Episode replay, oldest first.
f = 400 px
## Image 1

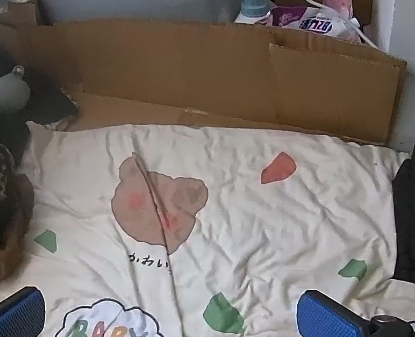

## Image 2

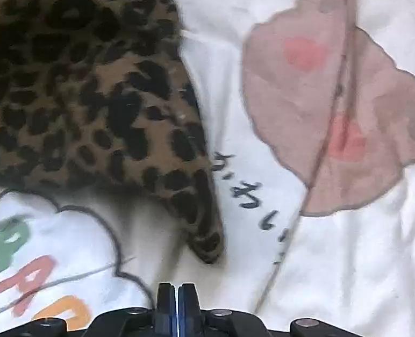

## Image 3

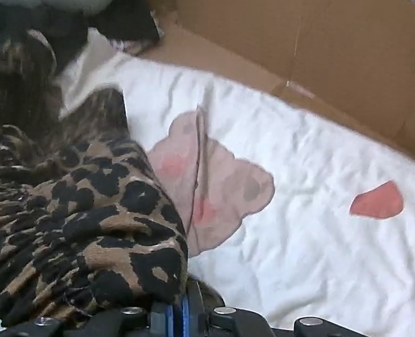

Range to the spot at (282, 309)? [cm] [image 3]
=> Roughly 39.9 centimetres.
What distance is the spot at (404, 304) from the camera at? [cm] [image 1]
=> Approximately 52.6 centimetres.
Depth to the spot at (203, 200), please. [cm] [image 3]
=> Roughly 48.1 centimetres from the viewpoint.
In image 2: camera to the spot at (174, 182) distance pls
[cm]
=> The camera is 19.7 centimetres from the spot at (174, 182).
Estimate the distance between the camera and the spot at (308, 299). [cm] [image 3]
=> 40.3 centimetres or so.
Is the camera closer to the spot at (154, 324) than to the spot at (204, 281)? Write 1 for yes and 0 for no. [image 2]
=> 1
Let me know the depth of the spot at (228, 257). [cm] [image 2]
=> That's 23.2 centimetres.
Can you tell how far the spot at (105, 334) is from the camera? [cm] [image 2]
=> It's 7.9 centimetres away.
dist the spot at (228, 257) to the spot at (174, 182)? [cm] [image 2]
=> approx 6.3 centimetres
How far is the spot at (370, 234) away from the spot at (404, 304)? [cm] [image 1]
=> Best guess: 12.5 centimetres.
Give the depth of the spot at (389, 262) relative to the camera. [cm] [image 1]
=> Estimated at 57.0 centimetres.
